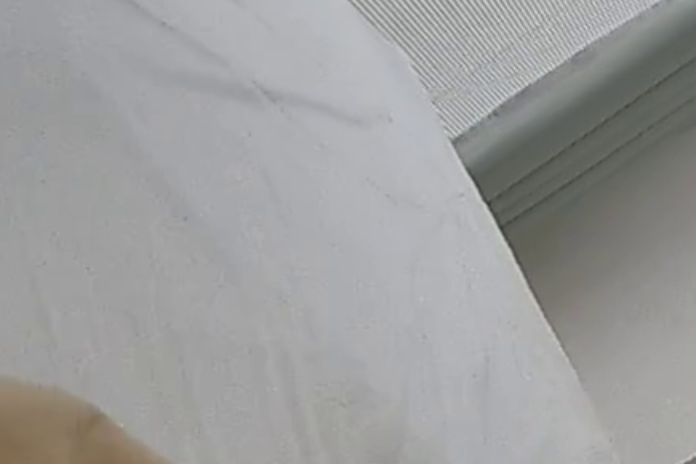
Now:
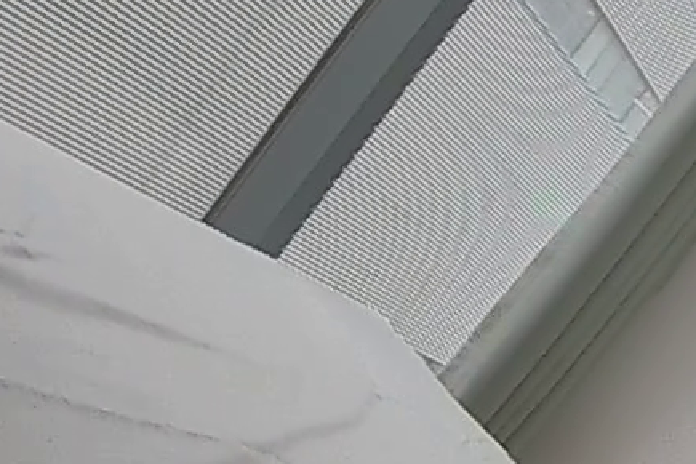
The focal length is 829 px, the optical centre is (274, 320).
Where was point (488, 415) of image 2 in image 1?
[491, 192]
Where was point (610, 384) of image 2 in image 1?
[609, 208]
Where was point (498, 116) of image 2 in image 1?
out of view
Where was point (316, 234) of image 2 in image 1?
out of view
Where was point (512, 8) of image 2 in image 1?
out of view
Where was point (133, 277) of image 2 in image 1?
out of view
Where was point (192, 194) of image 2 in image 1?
out of view
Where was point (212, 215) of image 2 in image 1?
out of view
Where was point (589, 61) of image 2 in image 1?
out of view
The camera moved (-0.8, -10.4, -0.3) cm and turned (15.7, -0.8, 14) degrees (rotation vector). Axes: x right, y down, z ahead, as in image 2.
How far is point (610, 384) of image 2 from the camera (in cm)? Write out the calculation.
In image 1: (609, 208)
Lens distortion: too large to triangulate
Estimated depth: about 213.4 cm
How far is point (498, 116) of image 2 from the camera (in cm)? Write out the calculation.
In image 1: out of view, so can't triangulate
Estimated depth: about 168.7 cm
